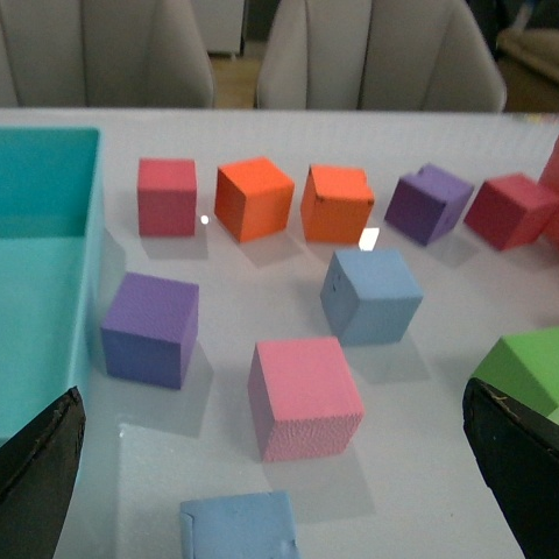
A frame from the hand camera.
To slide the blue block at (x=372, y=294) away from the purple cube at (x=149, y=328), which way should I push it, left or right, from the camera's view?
Right.
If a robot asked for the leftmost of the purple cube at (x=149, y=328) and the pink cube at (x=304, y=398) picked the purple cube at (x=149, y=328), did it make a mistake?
No.
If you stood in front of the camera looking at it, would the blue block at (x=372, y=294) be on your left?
Yes.
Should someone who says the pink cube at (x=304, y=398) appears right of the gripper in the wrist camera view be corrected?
No.
